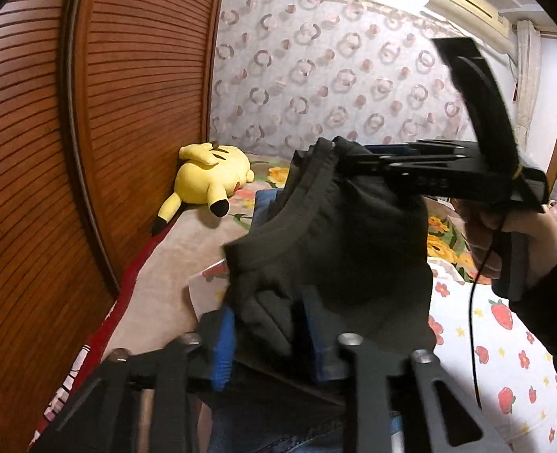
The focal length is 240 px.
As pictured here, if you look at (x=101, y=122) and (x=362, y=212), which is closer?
(x=362, y=212)

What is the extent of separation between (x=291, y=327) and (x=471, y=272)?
1116 mm

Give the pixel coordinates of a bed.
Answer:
[515,344]

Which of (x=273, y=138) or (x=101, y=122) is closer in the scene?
(x=101, y=122)

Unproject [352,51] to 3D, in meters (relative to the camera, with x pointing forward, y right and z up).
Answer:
(1.454, 0.574, 1.333)

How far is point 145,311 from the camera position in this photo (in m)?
0.464

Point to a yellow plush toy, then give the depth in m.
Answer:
(209,177), 0.794 m

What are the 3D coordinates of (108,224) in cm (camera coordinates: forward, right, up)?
(52.3, -43.8, 0.8)

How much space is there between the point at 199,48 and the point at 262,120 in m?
1.157

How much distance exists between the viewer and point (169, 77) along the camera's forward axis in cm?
62.3

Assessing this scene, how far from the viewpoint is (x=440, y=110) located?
1.547m

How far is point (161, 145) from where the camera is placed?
2.337 ft

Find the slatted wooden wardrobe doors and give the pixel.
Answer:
(39,165)

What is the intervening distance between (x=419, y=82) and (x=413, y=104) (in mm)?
207

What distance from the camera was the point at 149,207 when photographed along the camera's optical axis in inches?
28.64

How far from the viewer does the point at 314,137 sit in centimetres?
189.3

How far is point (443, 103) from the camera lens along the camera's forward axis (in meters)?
1.508

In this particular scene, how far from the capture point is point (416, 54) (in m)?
1.350

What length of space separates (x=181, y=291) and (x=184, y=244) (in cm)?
17.5

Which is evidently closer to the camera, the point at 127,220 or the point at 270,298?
the point at 270,298
